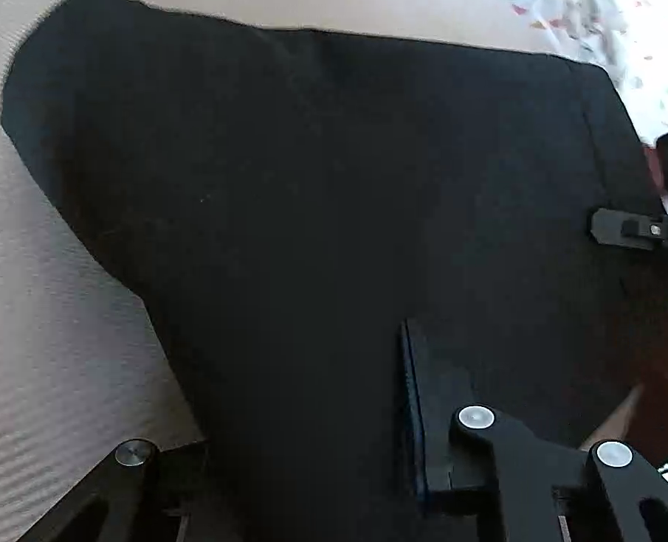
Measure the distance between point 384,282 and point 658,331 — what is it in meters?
0.18

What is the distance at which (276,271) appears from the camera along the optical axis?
125mm

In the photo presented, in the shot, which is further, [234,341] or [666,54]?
[666,54]

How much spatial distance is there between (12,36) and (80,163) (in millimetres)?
86

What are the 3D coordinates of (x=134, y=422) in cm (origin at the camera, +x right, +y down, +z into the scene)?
(-5.6, 4.4, 11.5)

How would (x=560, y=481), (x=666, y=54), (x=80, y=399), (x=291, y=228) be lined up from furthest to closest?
(x=666, y=54)
(x=291, y=228)
(x=80, y=399)
(x=560, y=481)

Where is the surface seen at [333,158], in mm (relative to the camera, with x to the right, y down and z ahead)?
(0, -39, 154)

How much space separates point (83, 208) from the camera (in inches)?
4.38

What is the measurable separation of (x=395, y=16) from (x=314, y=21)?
97 millimetres

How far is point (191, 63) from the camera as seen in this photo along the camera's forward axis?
0.439 ft

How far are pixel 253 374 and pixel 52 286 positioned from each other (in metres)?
0.07

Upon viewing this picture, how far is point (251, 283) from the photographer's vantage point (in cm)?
12.0

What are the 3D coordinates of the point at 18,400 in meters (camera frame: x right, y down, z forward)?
(-0.085, 0.038, 0.098)

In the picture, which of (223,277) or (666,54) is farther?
(666,54)

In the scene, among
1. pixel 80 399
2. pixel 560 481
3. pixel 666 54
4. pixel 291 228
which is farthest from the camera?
pixel 666 54

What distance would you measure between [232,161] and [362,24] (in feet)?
0.64

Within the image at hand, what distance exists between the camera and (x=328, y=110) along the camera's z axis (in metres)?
0.16

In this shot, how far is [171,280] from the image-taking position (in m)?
0.11

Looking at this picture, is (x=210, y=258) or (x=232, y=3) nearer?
(x=210, y=258)

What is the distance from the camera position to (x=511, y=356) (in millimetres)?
175

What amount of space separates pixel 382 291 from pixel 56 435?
0.11 m

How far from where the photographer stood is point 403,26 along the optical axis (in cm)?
30.3

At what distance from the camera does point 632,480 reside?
6.3 cm
